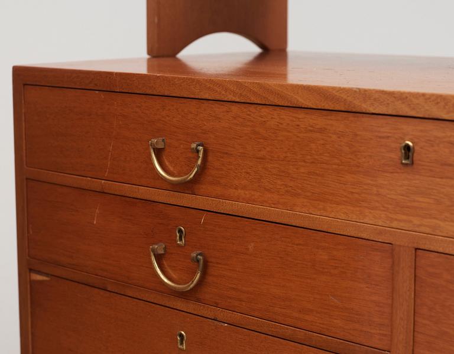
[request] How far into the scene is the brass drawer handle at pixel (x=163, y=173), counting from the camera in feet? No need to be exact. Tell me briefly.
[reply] It's 5 ft away.
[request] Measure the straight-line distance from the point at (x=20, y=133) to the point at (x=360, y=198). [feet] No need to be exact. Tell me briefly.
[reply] Roughly 2 ft.
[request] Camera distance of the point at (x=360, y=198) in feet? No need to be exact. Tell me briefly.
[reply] Looks like 5 ft.
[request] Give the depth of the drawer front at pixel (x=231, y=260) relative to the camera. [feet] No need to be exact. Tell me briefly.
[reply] 5 ft from the camera.
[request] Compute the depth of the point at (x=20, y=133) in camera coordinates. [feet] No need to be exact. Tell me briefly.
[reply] About 6 ft.
